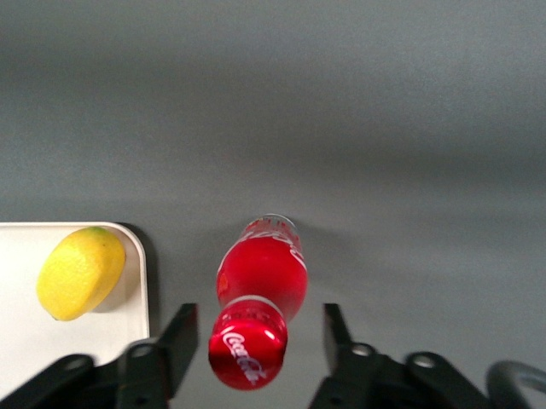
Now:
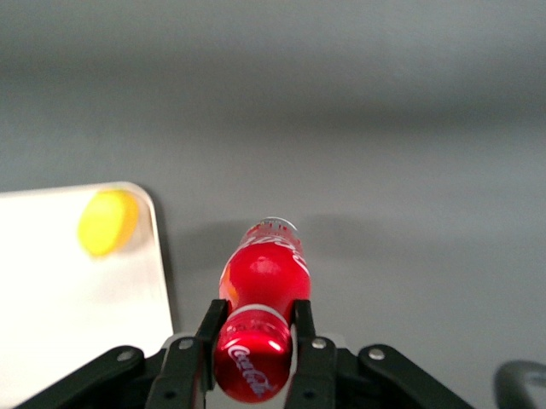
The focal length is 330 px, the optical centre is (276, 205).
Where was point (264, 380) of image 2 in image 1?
moved
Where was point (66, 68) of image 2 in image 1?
[52, 67]
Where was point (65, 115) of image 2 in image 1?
[45, 127]
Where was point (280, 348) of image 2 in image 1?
moved
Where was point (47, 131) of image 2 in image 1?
[21, 146]
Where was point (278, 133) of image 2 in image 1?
[319, 171]
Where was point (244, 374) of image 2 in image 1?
moved
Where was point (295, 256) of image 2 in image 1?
moved
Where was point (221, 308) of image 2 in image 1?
on the gripper
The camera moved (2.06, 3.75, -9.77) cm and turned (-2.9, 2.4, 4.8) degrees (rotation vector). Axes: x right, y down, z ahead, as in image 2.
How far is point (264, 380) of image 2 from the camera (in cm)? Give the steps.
In image 1: it moved, so can't triangulate
Depth by eye ≈ 11.6 cm
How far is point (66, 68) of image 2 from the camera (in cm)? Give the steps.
In image 1: (52, 67)
Lens distortion: small
Without the rotation = (52, 67) rotated by (2.9, -2.4, -4.8) degrees = (14, 63)
Shift in x = 14 - 66 = -52 px
Pixels from centre = 14 - 276 = -262 px
Depth = (focal length * move right - pixels from centre * move ahead) / shift = (330 * 2.06 - (-262) * (-9.77)) / (-52) = (679.8 - 2559.74) / (-52) = -1879.94 / (-52) = 36.2 cm
